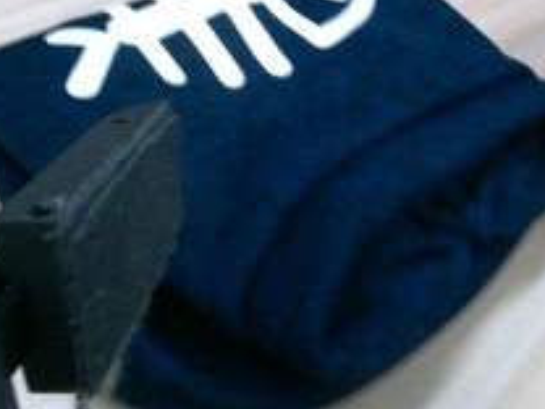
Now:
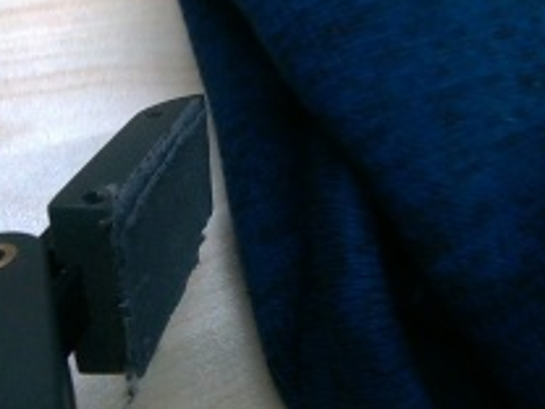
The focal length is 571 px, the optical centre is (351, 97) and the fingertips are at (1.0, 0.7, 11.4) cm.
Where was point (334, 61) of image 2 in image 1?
[52, 152]
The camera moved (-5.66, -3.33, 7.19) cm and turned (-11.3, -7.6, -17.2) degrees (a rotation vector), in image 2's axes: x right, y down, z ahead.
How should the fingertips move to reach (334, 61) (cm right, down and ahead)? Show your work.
Same point in image 1: (52, 152)
Lens distortion: small
With the camera's turn undone = (52, 152) rotated by (11.3, 7.6, 17.2) degrees = (152, -36)
Shift in x = 152 − 334 = -182 px
Pixels from centre = 152 − 351 = -199 px
Depth = (focal length × move right − pixels from centre × move ahead) ÷ shift = (571 × (-5.66) − (-199) × 7.19) ÷ (-182) = (-3231.86 − (-1430.81)) ÷ (-182) = -1801.05 ÷ (-182) = 9.9 cm
Right of the camera = (x − centre x) × depth ÷ focal length = (334 − 351) × 9.9 ÷ 571 = -0.3 cm
Down from the camera = (y − centre y) × depth ÷ focal length = (61 − 97) × 9.9 ÷ 571 = -0.6 cm
From the fingertips = (right, down, depth) − fingertips = (-0.3, -0.6, 9.9) − (1.0, 0.7, 11.4) = (-1.3, -1.3, -1.5) cm
If I closed now, would that point be between the fingertips? maybe
